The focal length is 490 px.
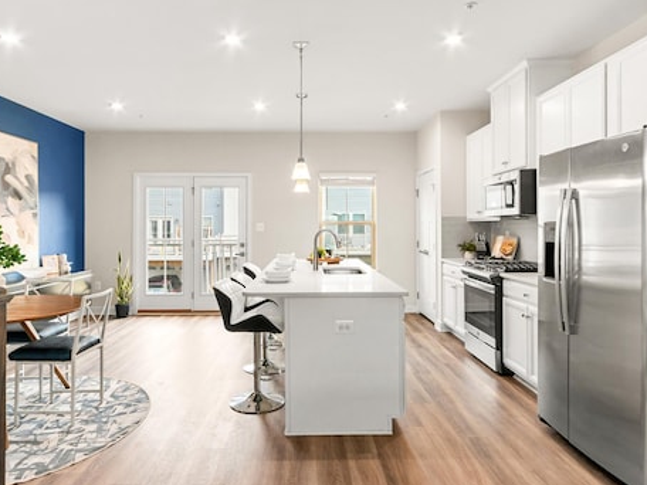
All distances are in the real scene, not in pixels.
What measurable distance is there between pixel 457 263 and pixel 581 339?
8.79 feet

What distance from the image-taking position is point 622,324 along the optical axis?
252 cm

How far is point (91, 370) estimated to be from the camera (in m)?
4.22

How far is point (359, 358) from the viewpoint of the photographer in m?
3.00

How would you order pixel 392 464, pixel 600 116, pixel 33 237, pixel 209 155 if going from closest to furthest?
pixel 392 464
pixel 600 116
pixel 33 237
pixel 209 155

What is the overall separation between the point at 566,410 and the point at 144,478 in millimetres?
2352

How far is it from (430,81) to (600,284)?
2759 millimetres

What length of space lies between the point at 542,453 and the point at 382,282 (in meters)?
1.30

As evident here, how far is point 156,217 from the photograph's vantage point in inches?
277

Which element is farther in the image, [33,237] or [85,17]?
[33,237]

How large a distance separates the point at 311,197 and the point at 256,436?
180 inches

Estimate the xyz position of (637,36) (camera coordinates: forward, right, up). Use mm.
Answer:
(3577, 2132, 1417)

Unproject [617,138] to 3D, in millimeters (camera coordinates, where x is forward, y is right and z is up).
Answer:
(2542, 1416, 509)

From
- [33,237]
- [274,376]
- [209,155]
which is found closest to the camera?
[274,376]

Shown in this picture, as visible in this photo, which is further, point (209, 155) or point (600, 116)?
point (209, 155)

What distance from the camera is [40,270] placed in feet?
17.8

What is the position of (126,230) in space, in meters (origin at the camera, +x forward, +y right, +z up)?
(6.94, -2.87, 0.18)

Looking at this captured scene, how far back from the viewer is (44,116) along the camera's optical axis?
572cm

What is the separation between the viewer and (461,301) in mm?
5285

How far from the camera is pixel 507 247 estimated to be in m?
5.28

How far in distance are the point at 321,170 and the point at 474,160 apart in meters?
2.27

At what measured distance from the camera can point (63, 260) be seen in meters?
5.94

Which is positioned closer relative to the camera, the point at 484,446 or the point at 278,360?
the point at 484,446
